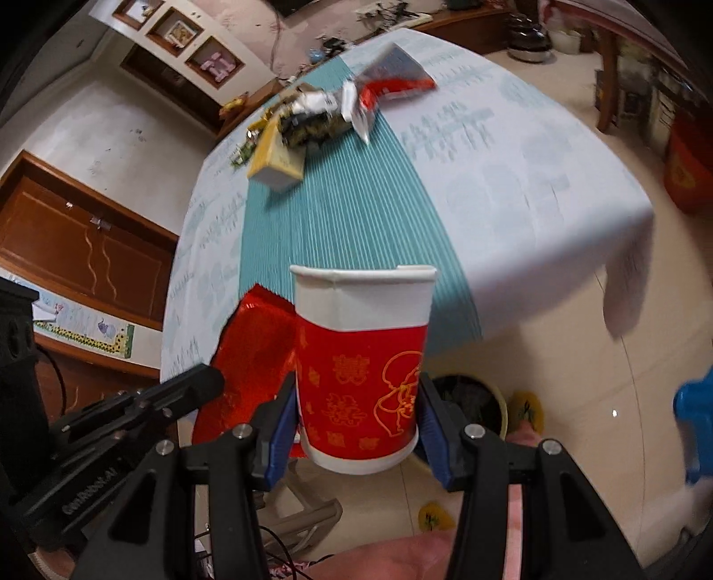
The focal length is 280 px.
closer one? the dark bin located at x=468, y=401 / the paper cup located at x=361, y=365 The paper cup, I think.
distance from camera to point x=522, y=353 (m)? About 0.66 m.
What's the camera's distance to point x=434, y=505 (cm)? Looks like 63 cm.
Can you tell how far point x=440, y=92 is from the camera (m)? Close to 0.24 m.
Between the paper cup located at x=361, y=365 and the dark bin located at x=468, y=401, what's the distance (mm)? Around 667 mm.
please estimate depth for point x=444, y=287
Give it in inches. Approximately 7 in.
